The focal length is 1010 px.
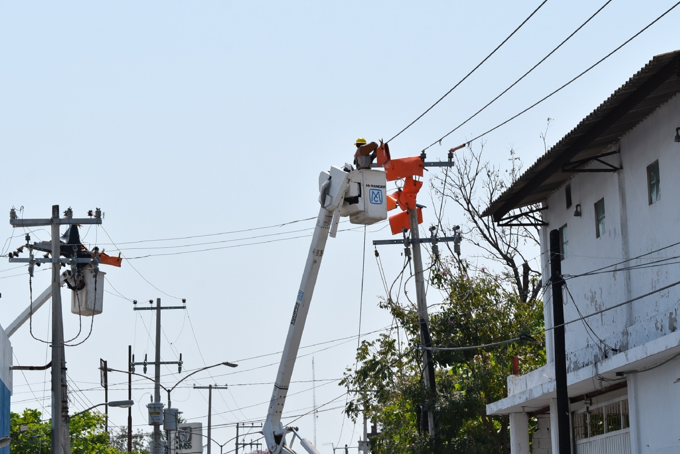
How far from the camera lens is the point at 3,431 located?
26.8 m

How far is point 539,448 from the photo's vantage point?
29.6 m

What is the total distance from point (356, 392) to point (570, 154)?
602 inches

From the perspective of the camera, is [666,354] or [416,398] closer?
[666,354]

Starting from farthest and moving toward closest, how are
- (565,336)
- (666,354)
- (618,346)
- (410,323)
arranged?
(410,323)
(565,336)
(618,346)
(666,354)

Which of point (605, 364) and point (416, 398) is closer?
point (605, 364)

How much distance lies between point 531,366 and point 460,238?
691 centimetres

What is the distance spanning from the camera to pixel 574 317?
2393 centimetres

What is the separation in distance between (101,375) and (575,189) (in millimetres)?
32384

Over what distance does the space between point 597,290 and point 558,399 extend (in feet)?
16.3

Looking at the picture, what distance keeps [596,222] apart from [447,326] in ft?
32.3

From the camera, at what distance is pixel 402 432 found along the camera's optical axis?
1300 inches

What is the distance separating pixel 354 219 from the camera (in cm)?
1984

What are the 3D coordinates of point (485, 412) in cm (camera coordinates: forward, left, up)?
(3133, -452, -578)

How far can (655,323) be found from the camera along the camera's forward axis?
1911cm

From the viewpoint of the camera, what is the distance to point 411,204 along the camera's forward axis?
81.0 ft

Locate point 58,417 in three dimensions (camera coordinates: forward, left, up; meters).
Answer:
(26.39, 7.32, -4.95)

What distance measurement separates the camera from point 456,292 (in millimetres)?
32125

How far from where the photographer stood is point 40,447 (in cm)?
3754

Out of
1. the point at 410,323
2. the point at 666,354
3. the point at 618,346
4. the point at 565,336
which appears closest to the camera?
the point at 666,354

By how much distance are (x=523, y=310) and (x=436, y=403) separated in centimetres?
777

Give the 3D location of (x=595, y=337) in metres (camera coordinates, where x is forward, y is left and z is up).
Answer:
(22.53, -5.72, -2.47)
